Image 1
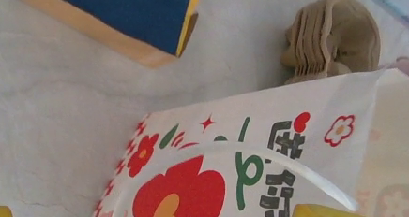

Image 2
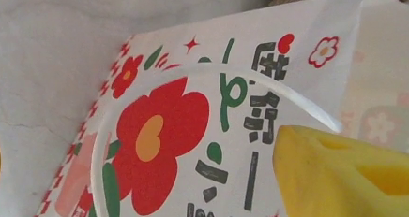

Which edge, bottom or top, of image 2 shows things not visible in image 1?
bottom
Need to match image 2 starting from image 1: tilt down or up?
down
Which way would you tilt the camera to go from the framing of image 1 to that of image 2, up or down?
down
